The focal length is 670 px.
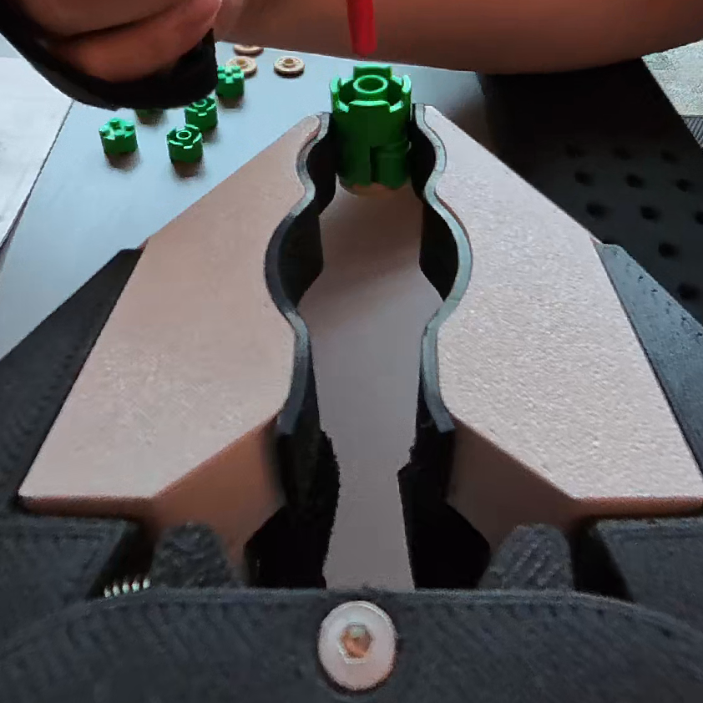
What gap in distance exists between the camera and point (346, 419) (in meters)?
0.23

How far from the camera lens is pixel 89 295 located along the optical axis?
0.09m

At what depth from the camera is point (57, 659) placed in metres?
0.06

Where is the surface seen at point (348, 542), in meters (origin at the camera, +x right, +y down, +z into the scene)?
(0.000, 0.050, 0.213)

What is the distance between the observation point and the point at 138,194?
0.952 ft

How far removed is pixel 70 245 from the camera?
0.885 feet

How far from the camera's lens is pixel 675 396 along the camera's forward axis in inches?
2.98

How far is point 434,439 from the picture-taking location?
0.257 ft

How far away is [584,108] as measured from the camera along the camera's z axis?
31.5 centimetres

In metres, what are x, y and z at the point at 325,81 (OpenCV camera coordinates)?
(-0.015, -0.152, 0.351)

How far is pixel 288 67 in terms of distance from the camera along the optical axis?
1.157 feet

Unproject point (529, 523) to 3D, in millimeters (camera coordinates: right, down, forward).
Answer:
(18, 15, 72)
